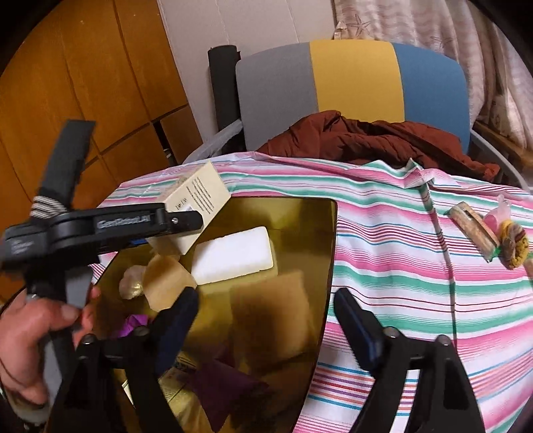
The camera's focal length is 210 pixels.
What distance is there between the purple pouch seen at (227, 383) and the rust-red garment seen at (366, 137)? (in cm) approximately 50.8 centimeters
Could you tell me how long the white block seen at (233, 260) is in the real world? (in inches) approximately 3.7 inches
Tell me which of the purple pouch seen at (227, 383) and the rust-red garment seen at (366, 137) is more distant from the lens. the rust-red garment
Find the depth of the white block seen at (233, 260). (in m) approximately 0.220 meters
